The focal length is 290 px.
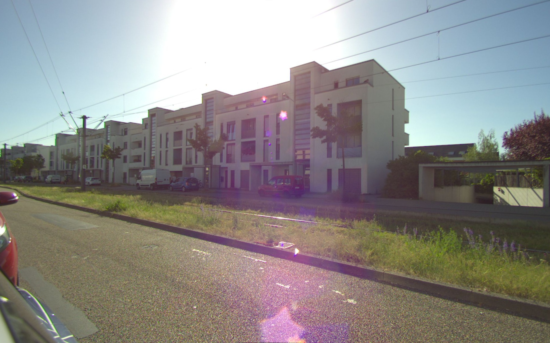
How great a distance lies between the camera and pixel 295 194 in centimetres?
2140

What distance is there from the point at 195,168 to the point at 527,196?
3300cm

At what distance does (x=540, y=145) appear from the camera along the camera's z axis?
21.6 meters

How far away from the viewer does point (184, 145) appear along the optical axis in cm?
4368

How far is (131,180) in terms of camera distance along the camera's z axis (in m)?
47.4

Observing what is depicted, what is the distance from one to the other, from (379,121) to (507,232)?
21.7m

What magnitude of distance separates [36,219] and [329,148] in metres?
23.1

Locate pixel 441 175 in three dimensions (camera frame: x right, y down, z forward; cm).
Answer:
(1332, 36, 2231)

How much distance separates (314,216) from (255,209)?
351 cm

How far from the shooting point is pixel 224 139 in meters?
30.3

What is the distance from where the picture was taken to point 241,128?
35.9m

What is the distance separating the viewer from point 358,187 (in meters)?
26.0

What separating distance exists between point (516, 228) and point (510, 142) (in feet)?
78.1

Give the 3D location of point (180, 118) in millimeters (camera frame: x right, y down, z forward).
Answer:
(-15196, -8533, 48236)

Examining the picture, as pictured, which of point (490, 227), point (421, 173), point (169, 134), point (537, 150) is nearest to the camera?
point (490, 227)

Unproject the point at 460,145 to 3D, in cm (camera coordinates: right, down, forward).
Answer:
(4328, -553, 6511)

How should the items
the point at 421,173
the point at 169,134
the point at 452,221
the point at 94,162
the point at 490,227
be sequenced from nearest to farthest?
the point at 490,227, the point at 452,221, the point at 421,173, the point at 169,134, the point at 94,162

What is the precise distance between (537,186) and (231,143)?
1175 inches

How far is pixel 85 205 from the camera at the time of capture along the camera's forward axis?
12543 millimetres

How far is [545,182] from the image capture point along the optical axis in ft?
60.6

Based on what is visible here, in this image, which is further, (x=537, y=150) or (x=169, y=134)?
(x=169, y=134)

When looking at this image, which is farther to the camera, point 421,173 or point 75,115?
point 75,115

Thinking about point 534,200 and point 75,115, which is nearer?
point 534,200
